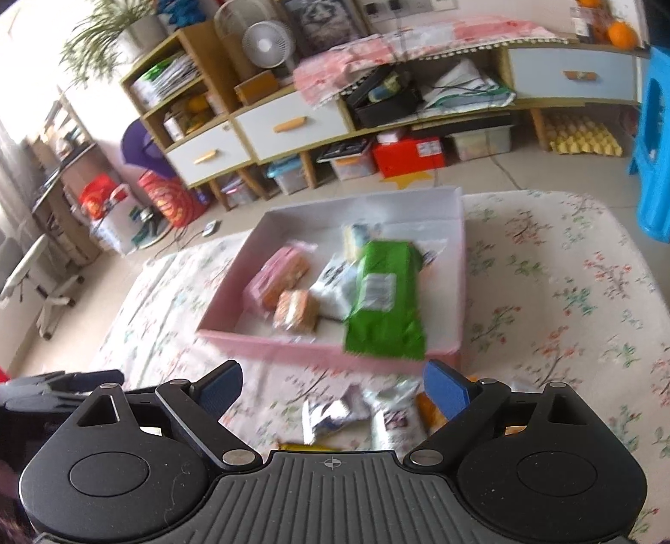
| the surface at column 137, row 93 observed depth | 96 cm |
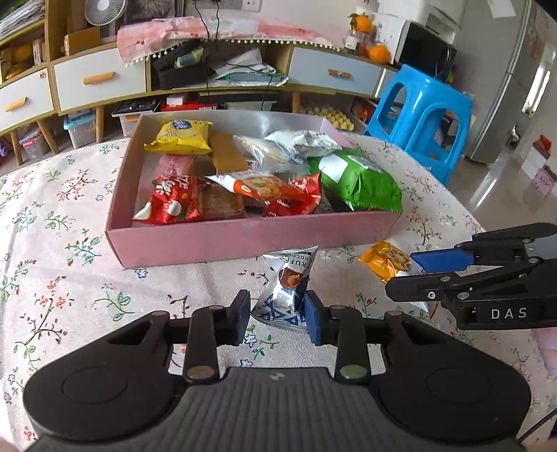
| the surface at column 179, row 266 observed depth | 19 cm |
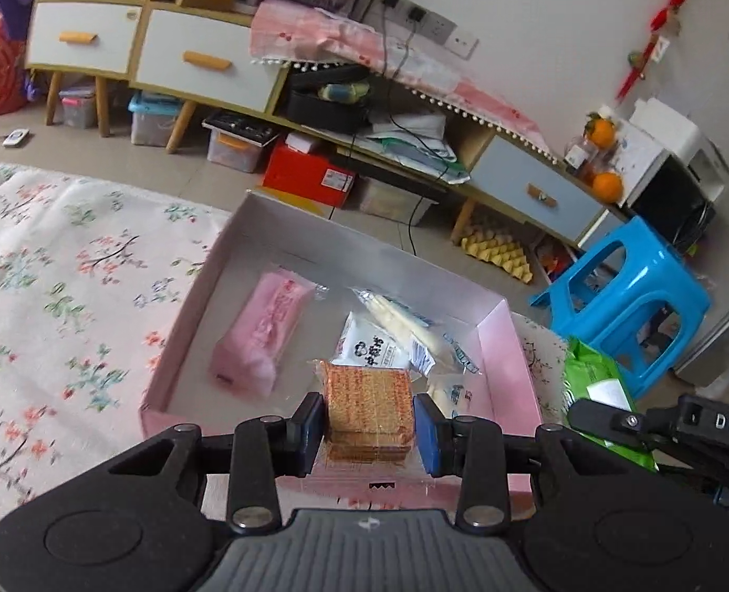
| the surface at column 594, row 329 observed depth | 84 cm |
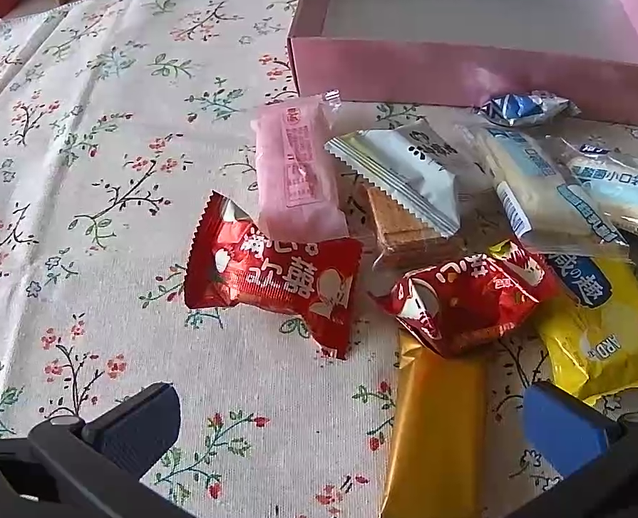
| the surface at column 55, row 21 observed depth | 41 cm |
